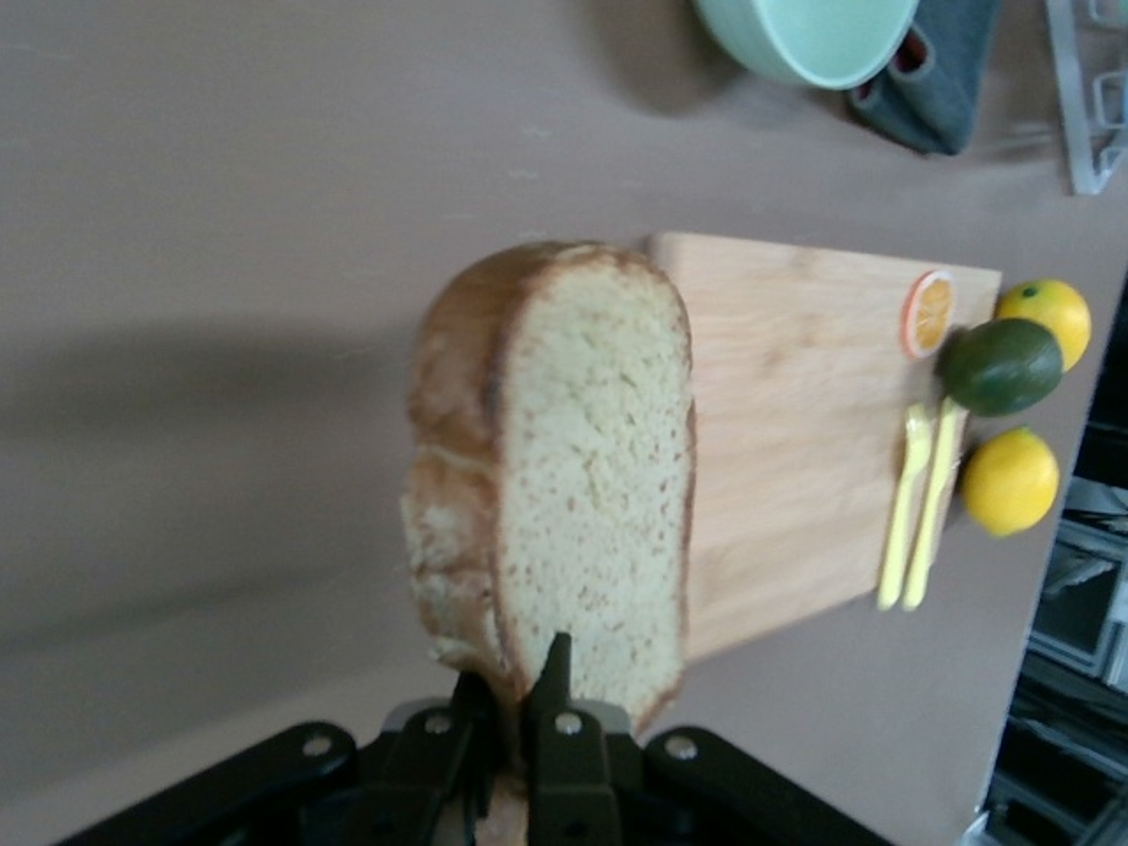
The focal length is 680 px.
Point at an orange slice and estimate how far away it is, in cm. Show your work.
Position in the image: (929, 307)
Endpoints: (922, 356), (933, 272)
Size in pixels = sqrt((933 - 922)^2 + (356 - 272)^2) = 85 px
Physical size ≈ 5.5 cm
Distance = focal length * physical size / size in pixels = 680 * 5.5 / 85 = 44.0 cm
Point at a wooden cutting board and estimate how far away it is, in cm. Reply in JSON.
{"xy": [804, 379], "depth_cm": 39.2}
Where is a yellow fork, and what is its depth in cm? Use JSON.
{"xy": [919, 427], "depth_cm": 46.6}
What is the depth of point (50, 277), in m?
0.200
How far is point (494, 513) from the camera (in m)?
0.127
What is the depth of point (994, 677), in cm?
75.0
